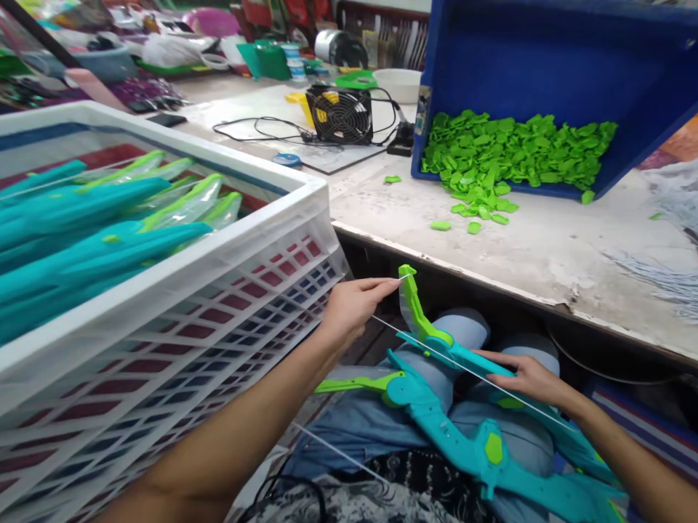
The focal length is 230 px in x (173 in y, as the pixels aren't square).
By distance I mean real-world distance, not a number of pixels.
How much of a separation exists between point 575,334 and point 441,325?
472 mm

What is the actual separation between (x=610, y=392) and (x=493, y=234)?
24.35 inches

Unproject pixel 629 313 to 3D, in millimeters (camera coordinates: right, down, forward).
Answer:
(453, 114, 269)

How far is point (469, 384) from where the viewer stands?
365 millimetres

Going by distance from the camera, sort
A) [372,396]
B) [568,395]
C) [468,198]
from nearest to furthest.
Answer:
[568,395] < [372,396] < [468,198]

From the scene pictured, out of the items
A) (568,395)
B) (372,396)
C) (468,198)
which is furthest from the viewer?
(468,198)

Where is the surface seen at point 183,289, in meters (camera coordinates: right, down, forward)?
(-0.165, 0.038, 0.301)

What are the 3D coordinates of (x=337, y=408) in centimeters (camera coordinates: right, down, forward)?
(-1.5, 30.9, 38.8)

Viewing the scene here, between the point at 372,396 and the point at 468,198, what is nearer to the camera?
the point at 372,396

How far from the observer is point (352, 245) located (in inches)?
20.13

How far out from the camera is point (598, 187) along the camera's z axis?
40.6cm

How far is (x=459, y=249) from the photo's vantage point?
1.300ft

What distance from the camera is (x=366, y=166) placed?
608 millimetres

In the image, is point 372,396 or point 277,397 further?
point 372,396

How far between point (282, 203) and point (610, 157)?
72.6 cm

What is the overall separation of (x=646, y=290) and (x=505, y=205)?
337mm

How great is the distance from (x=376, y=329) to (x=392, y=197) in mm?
761

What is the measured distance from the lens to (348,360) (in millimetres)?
934

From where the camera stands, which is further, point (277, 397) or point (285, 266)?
point (285, 266)

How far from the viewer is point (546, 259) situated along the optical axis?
1.155 ft

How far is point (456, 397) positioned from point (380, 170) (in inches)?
26.85

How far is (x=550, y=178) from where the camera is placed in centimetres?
46.6

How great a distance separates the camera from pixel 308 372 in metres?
0.254
